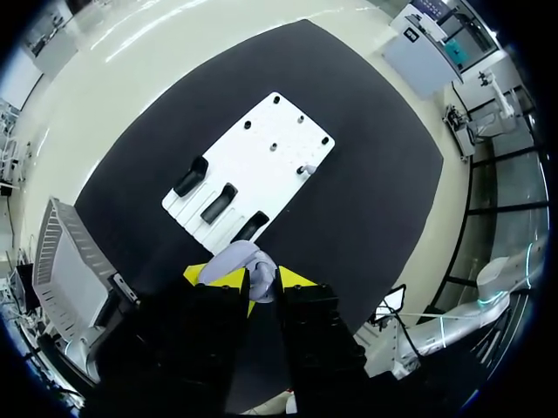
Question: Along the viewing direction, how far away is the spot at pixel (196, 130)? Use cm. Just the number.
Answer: 29.5

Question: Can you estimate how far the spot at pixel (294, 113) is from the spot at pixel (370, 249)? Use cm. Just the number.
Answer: 31.0

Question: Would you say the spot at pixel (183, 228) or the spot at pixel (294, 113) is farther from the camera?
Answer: spot at pixel (294, 113)

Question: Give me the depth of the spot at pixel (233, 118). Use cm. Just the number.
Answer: 30.6

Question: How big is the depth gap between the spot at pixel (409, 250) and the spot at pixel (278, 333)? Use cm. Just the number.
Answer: 6.3

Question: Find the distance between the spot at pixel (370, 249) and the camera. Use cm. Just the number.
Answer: 32.7

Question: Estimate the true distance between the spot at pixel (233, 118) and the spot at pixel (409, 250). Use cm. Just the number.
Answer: 49.2

